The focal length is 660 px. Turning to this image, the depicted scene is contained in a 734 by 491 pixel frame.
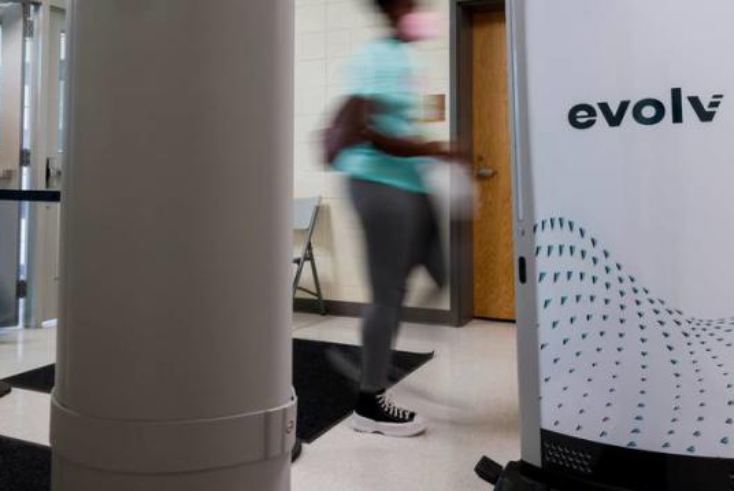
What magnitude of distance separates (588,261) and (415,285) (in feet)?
3.08

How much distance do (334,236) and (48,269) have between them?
1.82m

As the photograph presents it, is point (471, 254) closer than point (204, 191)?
No

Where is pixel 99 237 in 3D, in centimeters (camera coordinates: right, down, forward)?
(-24, -1, 59)

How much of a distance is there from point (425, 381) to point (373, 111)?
1.34 m

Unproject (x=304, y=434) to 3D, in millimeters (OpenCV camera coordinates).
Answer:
(-216, 644, 2289)

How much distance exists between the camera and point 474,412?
257 cm

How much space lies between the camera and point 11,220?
13.0 ft

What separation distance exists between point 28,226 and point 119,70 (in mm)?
3878

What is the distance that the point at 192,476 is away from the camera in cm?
58

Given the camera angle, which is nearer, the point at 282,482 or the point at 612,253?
the point at 282,482

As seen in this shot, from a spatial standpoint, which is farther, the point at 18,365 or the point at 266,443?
the point at 18,365

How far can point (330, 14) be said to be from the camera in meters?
4.53

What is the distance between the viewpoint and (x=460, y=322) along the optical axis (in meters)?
4.16

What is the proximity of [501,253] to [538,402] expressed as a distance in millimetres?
2743

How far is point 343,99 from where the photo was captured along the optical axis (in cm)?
224

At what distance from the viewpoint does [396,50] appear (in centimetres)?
215

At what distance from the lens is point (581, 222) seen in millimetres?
1516

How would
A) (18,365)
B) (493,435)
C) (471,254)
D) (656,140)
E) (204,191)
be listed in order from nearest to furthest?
(204,191)
(656,140)
(493,435)
(18,365)
(471,254)

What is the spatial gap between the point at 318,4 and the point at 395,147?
9.19 feet

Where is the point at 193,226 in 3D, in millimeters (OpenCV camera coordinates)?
(-153, -17, 577)

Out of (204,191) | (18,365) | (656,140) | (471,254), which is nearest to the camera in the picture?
(204,191)

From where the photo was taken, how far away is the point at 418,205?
2213mm
